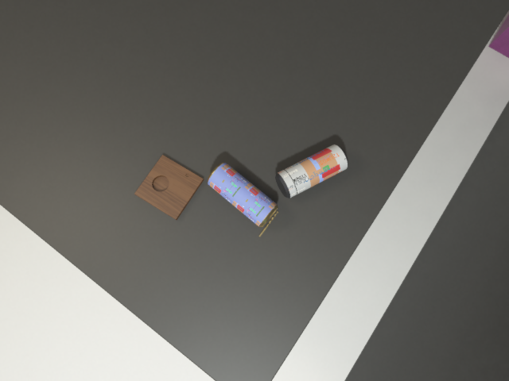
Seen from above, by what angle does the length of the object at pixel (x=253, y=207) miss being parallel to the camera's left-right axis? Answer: ~40 deg
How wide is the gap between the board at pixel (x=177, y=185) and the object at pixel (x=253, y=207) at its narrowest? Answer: ~1.6 cm
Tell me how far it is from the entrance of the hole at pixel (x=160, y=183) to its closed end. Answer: ~0.7 cm
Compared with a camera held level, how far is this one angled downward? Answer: ~75 deg
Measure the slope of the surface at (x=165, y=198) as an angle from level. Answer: ~0 deg
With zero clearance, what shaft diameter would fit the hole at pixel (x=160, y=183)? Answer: ~3.3 cm
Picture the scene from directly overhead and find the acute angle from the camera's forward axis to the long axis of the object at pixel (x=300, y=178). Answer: ~58 deg
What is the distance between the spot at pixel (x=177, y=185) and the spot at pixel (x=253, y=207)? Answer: ~16.0 cm
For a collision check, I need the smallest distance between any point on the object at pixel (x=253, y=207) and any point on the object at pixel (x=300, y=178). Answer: ~2.4 cm
